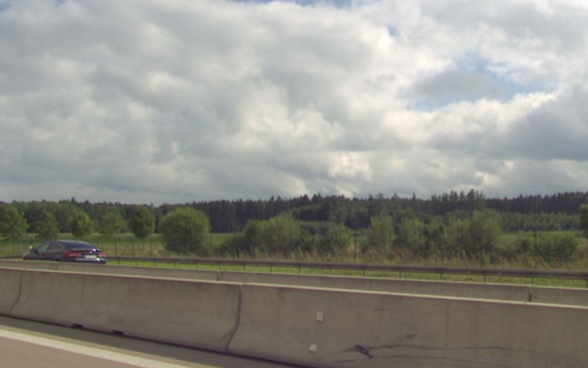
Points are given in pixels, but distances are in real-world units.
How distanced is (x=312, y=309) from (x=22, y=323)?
21.1 ft

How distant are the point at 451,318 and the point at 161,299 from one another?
4602mm

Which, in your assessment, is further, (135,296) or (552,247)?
(552,247)

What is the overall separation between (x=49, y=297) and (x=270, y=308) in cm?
544

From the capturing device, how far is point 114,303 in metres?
10.6

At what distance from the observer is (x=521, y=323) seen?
5889 mm

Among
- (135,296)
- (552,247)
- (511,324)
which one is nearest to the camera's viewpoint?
(511,324)

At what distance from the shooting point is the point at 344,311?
24.0ft

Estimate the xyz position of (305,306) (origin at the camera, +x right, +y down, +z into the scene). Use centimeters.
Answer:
(13, 130, 776)

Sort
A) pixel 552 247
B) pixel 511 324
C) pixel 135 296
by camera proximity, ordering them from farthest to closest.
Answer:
pixel 552 247, pixel 135 296, pixel 511 324

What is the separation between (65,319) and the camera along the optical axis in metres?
11.3

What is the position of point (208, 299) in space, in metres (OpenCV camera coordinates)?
(-1.05, 1.41, 8.98)

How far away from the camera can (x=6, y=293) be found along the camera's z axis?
13134 mm

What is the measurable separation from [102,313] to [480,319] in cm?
633

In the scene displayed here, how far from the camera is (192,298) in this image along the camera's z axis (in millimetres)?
9190

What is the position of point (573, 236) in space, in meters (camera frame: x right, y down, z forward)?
(29.47, 5.31, 72.95)

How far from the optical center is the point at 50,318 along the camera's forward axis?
11.5 m

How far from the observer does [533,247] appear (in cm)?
7215

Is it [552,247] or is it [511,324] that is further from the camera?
[552,247]

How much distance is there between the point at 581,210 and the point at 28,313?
68314 millimetres

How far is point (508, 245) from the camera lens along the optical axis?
78014 millimetres

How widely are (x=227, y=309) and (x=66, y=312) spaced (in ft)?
12.6
